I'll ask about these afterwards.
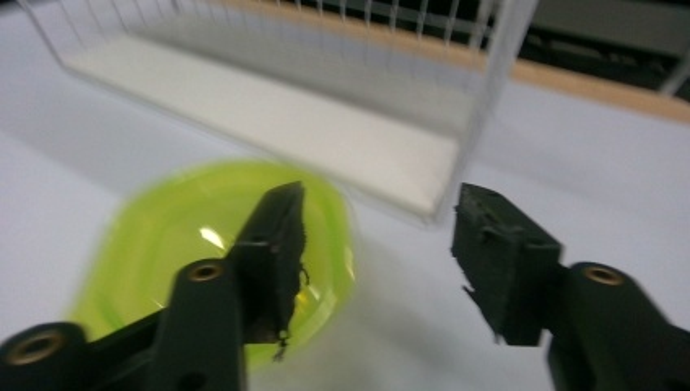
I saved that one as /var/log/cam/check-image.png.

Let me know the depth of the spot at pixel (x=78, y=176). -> 255 millimeters.
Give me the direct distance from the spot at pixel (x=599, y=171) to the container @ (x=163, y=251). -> 303 millimeters.
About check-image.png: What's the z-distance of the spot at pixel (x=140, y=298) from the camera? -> 140 millimeters.
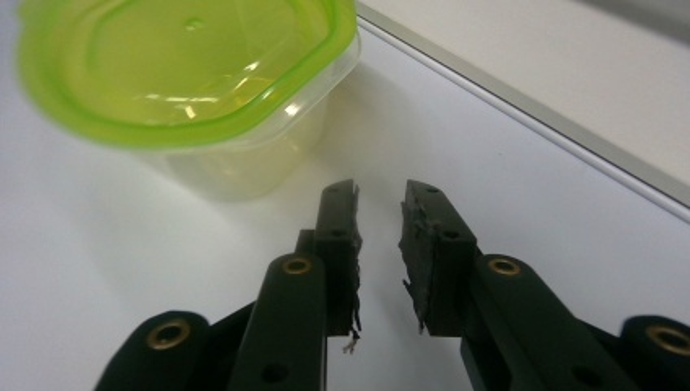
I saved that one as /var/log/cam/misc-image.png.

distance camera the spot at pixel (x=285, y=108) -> 100 millimeters.
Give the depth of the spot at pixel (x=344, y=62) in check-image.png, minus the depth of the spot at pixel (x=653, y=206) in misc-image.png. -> 208 millimeters.
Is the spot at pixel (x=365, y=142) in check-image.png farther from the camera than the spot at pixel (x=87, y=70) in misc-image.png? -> Yes.
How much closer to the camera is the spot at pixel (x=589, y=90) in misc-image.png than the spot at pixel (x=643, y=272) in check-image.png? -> 51 millimeters.
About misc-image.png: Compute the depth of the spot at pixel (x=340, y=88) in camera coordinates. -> 183 millimeters.
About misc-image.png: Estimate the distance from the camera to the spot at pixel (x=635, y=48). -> 171 millimeters.
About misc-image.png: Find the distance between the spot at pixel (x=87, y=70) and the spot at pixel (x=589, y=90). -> 201 millimeters.
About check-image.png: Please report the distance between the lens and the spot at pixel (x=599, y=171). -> 271 millimeters.
